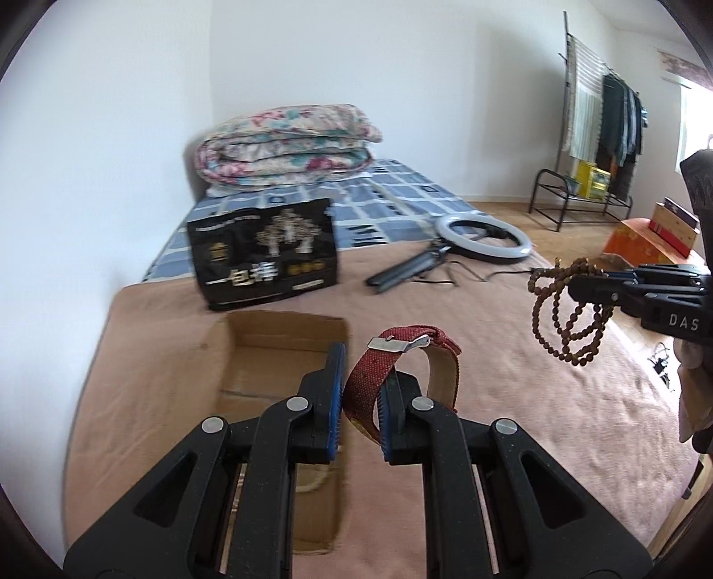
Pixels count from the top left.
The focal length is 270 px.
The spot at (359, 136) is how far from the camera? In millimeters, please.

958 mm.

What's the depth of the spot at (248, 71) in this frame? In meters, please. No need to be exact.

1.04 m.

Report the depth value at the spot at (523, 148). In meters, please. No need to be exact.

1.65 m.

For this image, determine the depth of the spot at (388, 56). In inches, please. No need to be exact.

46 in.

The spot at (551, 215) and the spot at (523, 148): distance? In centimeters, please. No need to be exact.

56 cm.

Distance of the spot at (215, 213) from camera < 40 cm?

No.

